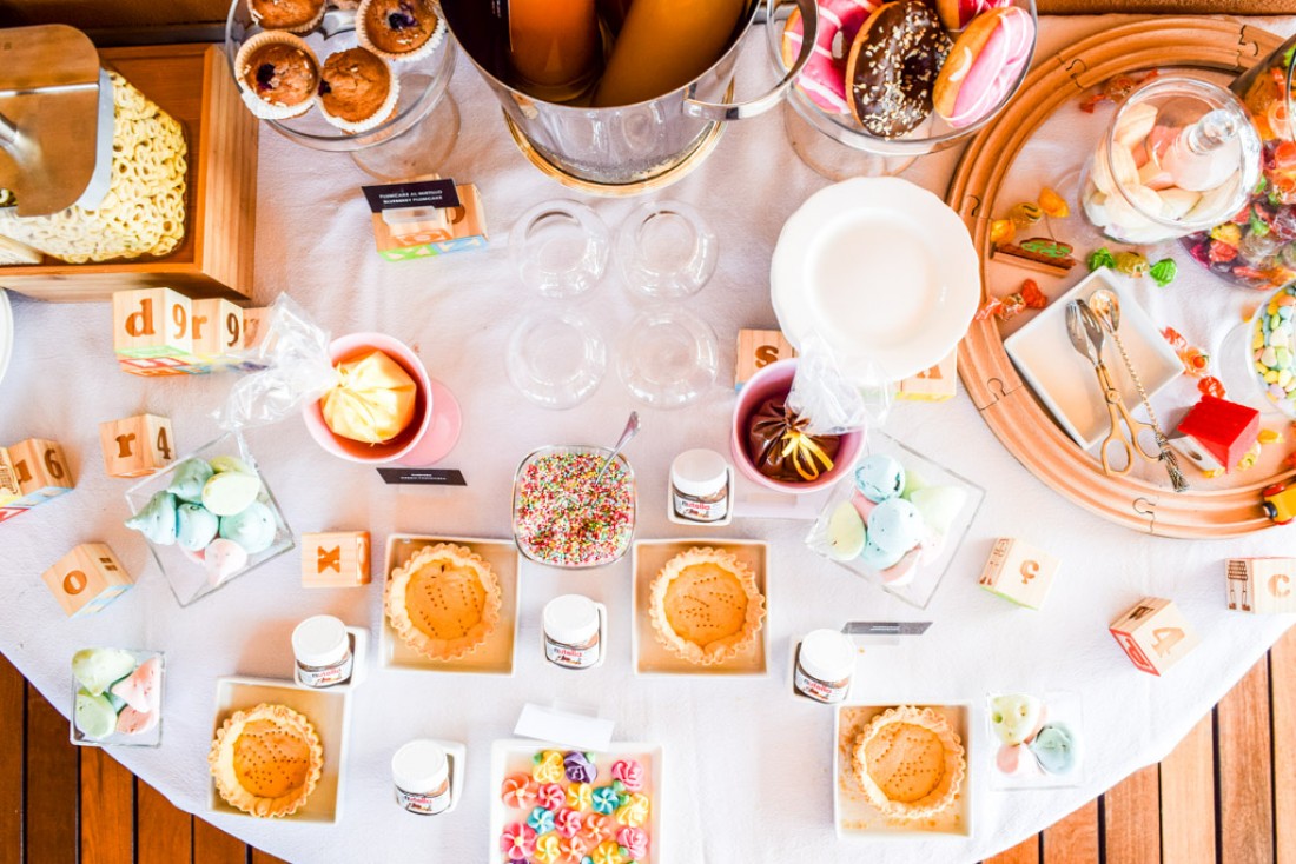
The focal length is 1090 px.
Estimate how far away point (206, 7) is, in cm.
78.6
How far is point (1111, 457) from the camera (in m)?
0.74
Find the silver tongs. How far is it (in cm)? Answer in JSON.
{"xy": [1115, 403], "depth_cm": 72.7}
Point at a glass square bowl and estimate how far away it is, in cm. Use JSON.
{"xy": [928, 479], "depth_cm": 73.9}
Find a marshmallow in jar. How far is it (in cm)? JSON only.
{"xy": [1170, 163], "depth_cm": 70.6}
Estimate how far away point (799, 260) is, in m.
0.71
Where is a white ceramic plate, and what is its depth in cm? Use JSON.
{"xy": [877, 276], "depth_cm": 71.0}
